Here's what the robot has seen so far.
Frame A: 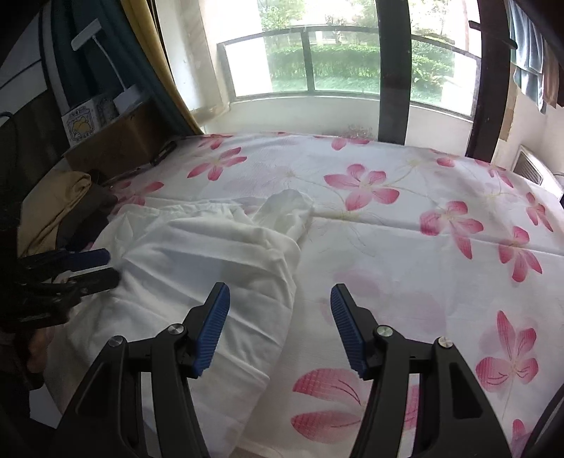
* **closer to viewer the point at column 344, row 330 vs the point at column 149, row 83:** point at column 344, row 330
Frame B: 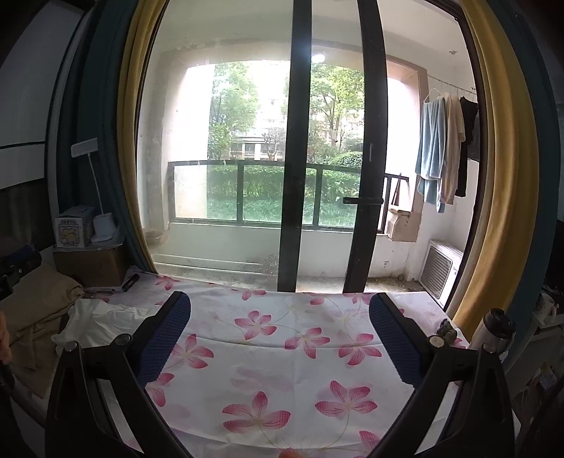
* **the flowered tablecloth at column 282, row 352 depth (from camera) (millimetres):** 413
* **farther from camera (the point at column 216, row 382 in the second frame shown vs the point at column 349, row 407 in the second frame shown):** point at column 216, row 382 in the second frame shown
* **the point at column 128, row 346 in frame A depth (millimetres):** 64
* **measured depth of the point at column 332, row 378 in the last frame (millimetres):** 343
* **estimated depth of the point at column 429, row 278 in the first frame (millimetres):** 167
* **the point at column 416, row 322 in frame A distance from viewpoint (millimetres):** 144
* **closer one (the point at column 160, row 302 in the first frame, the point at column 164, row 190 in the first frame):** point at column 160, row 302 in the first frame
